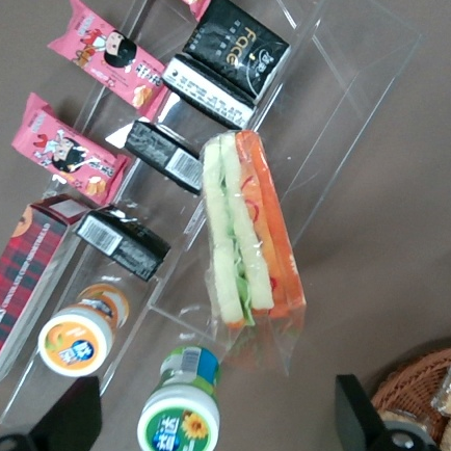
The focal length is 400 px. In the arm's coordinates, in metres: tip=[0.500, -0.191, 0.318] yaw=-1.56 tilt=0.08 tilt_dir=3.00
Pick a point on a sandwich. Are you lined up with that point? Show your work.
Sandwich: at (247, 237)
Spot straight below the gripper: (231, 308)
Offset right in the image ~ 0.010 m
Offset up in the image ~ 0.034 m
Image right, in the arm's axes = (cos(yaw), sin(yaw)) = (cos(-1.56), sin(-1.56)) = (0.011, -1.000)
Image up, in the arm's axes = (-sin(yaw), cos(yaw)) = (1.000, 0.011)
Move = offset right * image right + offset up * image up = 0.010 * (0.011, -1.000) + 0.034 * (1.000, 0.011) = (0.034, -0.010) m
Target = tip + move = (0.500, -0.191) + (0.034, -0.010) = (0.534, -0.201) m
Length of the move = sqrt(0.034**2 + (-0.010)**2) = 0.035 m
Lined up (within 0.02 m)? 0.035 >= 0.02, so no
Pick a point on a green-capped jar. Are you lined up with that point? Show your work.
Green-capped jar: at (178, 421)
Spot straight below the gripper: (231, 308)
Offset right in the image ~ -0.039 m
Offset up in the image ~ -0.089 m
Image right, in the arm's axes = (cos(yaw), sin(yaw)) = (cos(-1.56), sin(-1.56)) = (0.011, -1.000)
Image up, in the arm's axes = (-sin(yaw), cos(yaw)) = (1.000, 0.011)
Move = offset right * image right + offset up * image up = -0.039 * (0.011, -1.000) + (-0.089) * (1.000, 0.011) = (-0.089, 0.038) m
Target = tip + move = (0.500, -0.191) + (-0.089, 0.038) = (0.411, -0.153) m
Length of the move = sqrt((-0.089)**2 + 0.038**2) = 0.097 m
Lined up (within 0.02 m)? 0.097 >= 0.02, so no
